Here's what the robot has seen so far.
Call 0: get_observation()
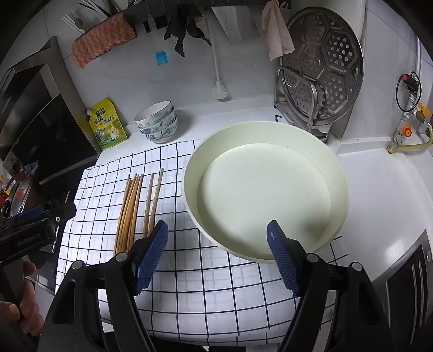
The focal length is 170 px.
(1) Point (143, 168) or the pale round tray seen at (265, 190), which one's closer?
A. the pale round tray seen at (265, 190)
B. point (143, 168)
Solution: A.
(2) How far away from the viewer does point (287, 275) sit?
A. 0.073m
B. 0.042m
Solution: A.
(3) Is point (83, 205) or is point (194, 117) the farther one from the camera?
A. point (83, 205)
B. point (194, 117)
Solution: B.
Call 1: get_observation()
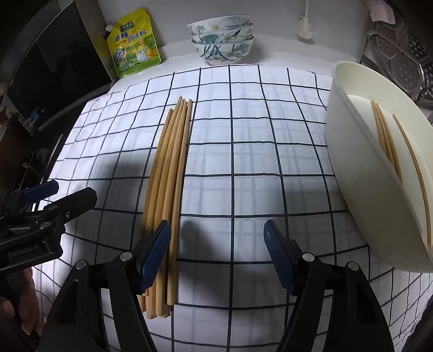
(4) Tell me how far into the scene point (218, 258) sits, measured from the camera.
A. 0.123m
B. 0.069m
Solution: A.
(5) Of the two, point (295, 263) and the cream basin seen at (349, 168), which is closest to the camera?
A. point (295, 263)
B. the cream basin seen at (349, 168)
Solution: A.
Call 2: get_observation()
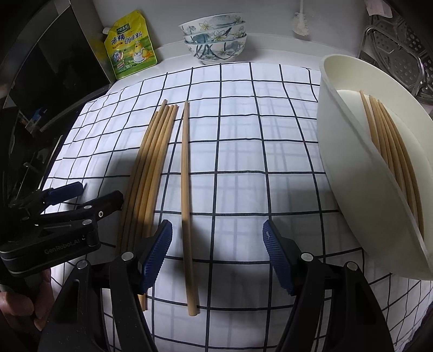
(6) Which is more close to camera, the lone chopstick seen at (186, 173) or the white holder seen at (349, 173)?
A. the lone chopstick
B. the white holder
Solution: B.
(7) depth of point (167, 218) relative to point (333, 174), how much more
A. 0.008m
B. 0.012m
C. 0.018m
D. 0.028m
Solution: D.
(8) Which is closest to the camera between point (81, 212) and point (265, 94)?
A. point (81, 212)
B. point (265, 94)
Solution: A.
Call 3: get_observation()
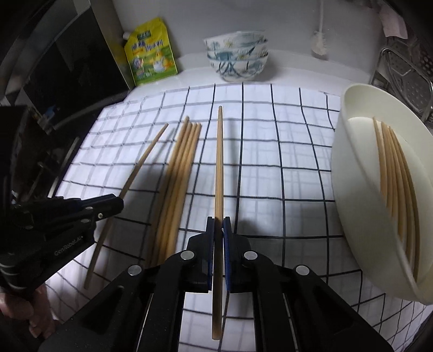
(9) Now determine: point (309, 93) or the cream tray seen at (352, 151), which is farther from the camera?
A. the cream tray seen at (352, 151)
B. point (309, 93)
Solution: B.
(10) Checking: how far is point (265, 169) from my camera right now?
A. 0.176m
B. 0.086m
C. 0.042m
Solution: A.
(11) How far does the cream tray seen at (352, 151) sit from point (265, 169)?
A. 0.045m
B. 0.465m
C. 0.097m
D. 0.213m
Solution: C.
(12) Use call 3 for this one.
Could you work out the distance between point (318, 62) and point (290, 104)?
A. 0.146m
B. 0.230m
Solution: B.
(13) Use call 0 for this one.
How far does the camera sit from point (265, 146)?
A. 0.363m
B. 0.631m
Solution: A.
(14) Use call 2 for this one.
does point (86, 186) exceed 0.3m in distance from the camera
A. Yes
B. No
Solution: B.
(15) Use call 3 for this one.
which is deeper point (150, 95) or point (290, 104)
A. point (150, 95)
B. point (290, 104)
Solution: A.
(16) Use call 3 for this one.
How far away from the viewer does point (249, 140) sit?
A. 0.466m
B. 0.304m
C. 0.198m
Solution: C.
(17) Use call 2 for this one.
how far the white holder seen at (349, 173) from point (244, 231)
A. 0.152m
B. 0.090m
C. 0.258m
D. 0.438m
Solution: B.
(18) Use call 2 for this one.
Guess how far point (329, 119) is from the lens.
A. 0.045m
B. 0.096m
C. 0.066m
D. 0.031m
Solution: B.
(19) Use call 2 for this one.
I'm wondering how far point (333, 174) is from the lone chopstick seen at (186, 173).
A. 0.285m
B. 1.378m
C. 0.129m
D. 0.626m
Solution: C.
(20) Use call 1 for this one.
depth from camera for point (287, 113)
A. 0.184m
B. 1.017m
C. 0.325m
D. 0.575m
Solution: A.
